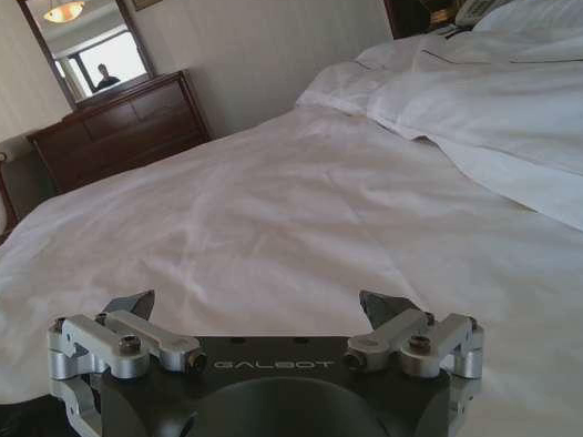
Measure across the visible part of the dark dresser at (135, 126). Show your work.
Physical size ≈ 113.3 cm
Edge pixels: (43, 161), (195, 105)
Apparent size = √((195 − 43)² + (161 − 105)²) = 162 px
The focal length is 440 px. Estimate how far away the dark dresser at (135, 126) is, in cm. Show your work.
Depth = focal length × physical size / apparent size = 440 × 113.3 / 162 = 307.7 cm
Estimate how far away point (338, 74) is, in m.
1.392
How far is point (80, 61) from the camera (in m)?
3.250
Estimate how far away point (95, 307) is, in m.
0.615
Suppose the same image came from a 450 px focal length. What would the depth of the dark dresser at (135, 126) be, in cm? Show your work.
Depth = focal length × physical size / apparent size = 450 × 113.3 / 162 = 314.7 cm
